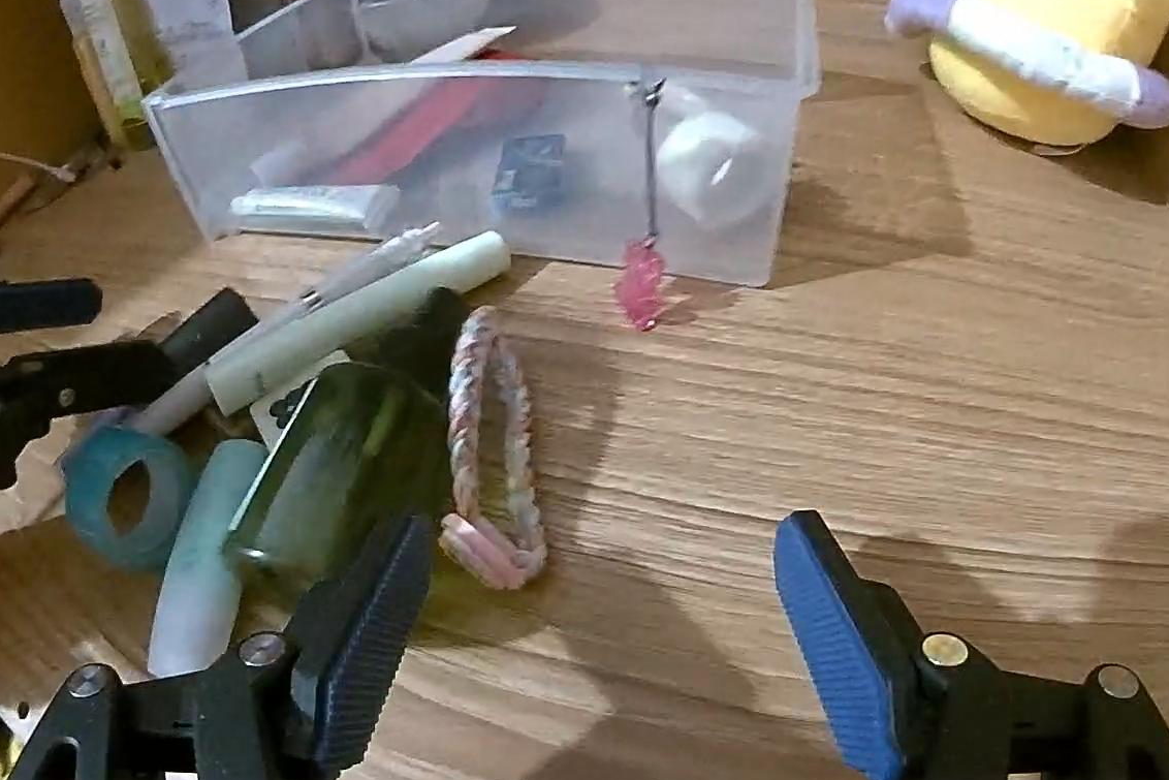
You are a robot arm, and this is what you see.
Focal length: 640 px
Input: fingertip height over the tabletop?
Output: 1.7cm
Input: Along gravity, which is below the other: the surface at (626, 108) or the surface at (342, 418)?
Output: the surface at (342, 418)
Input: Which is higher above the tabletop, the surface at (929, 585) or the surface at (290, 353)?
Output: the surface at (290, 353)
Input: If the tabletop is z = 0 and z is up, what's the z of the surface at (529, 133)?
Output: 5.2cm
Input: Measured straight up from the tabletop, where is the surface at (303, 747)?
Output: 6.7cm
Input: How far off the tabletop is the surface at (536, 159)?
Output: 4.3cm
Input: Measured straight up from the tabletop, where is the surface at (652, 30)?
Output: 3.6cm
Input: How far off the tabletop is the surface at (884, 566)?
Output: 0.0cm
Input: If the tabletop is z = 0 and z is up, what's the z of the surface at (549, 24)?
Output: 3.9cm
